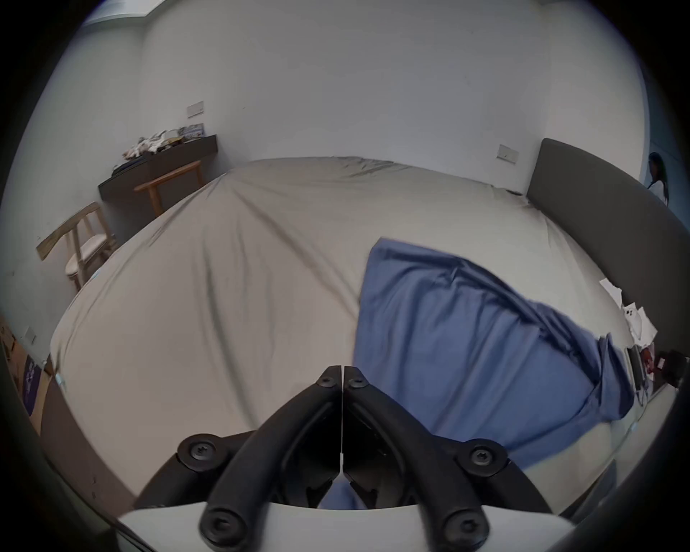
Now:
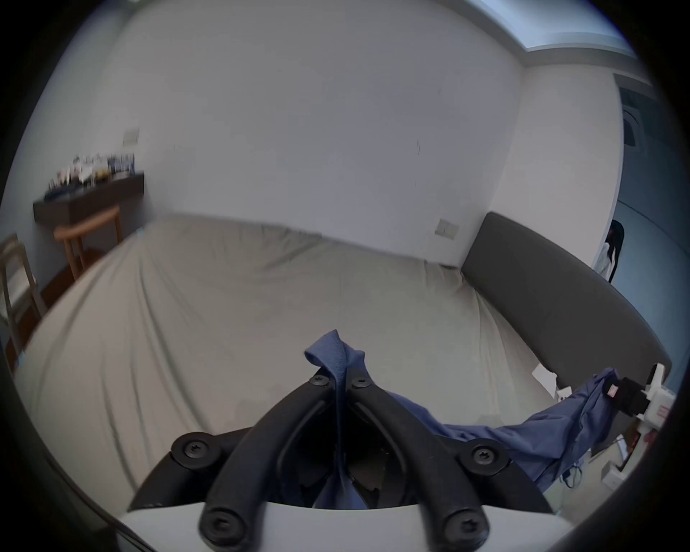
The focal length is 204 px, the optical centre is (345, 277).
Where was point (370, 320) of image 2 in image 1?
[449, 208]
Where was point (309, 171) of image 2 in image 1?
[374, 107]
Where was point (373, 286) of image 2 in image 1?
[447, 192]
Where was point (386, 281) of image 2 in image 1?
[458, 191]
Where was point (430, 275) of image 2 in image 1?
[497, 194]
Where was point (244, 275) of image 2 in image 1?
[334, 182]
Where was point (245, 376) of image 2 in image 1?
[351, 228]
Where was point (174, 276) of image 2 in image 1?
[271, 187]
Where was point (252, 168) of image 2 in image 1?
[321, 111]
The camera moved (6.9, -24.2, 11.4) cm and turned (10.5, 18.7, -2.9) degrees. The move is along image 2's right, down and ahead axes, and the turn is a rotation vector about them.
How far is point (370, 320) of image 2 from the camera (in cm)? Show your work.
Same point in image 1: (449, 208)
Lens distortion: too large to triangulate
Estimated depth ≈ 65.3 cm
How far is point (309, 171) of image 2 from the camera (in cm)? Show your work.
Same point in image 1: (374, 107)
Lens distortion: too large to triangulate
Estimated depth ≈ 96.6 cm
